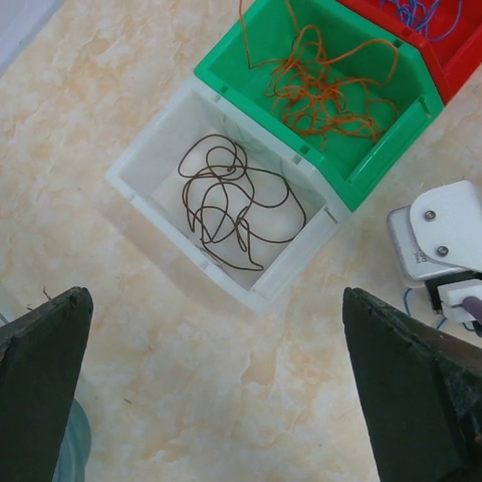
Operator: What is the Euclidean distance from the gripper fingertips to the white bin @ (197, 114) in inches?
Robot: Approx. 11.6 inches.
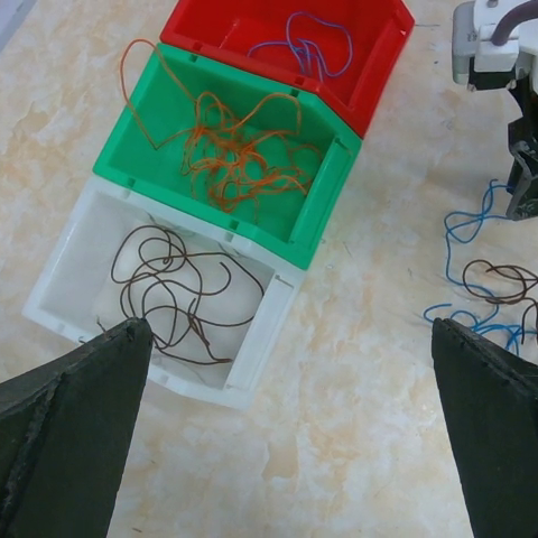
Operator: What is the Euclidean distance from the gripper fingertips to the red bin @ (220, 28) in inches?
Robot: Approx. 15.6 inches.
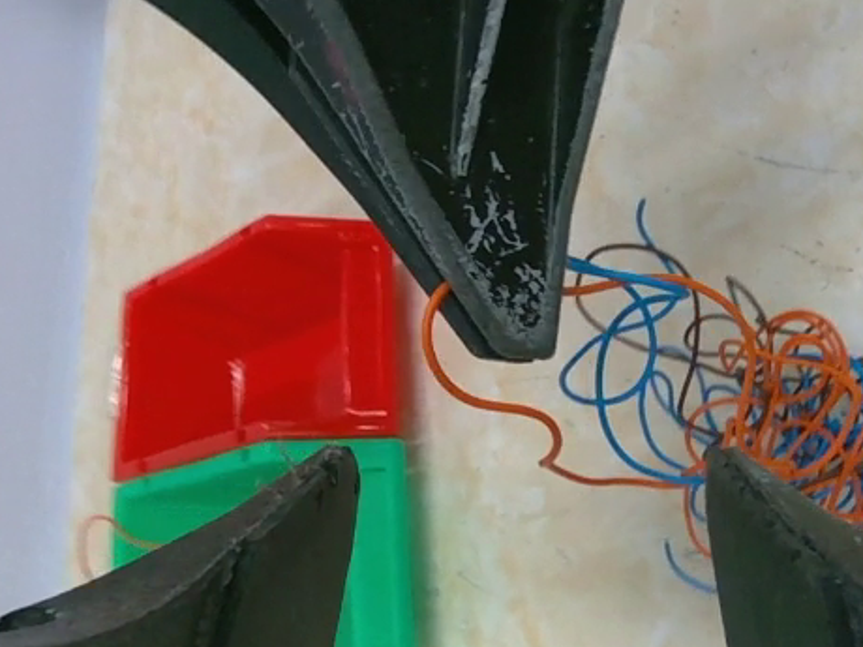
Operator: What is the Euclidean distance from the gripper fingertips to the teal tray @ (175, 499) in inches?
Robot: Approx. 14.6 inches.
